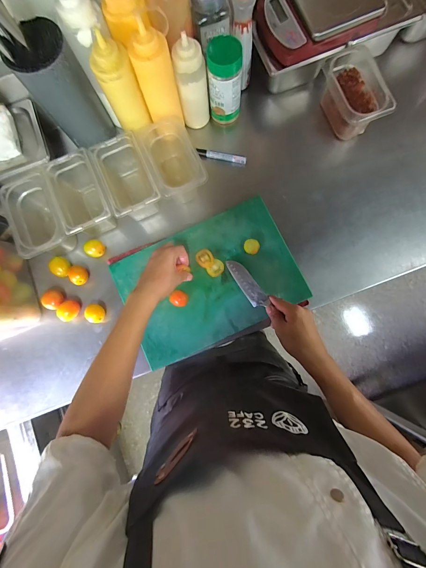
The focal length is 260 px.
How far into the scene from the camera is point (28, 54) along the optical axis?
17.64 inches

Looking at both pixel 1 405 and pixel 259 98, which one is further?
pixel 259 98

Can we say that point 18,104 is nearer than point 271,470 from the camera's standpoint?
No

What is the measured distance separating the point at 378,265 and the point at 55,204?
727mm

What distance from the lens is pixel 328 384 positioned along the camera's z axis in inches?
17.03

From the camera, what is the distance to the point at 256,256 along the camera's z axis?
596 mm

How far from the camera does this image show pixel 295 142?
2.205 feet

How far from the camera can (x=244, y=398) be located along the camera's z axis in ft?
1.276

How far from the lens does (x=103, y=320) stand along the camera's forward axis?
60.8 cm

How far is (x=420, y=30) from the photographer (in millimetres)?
639

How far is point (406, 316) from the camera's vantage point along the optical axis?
4.765 feet

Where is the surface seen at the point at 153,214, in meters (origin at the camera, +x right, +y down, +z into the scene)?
(-0.143, -0.167, 0.637)

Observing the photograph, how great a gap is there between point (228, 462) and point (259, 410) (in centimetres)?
9.2

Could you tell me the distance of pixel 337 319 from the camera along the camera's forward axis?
1.473m

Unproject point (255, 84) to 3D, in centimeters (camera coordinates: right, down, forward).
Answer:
(11.1, -51.8, 68.8)

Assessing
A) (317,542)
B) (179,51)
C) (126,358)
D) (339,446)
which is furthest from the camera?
(179,51)

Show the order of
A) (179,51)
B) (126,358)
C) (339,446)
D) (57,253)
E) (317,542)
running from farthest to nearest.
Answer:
(57,253)
(179,51)
(126,358)
(339,446)
(317,542)

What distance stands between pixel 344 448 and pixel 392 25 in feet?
2.776

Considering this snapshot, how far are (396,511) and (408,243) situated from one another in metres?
0.568

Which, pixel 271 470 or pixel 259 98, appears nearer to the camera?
pixel 271 470

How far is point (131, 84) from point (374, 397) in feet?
5.540

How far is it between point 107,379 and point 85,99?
549 mm

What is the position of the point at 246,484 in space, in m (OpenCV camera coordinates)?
(0.030, 0.179, 0.236)
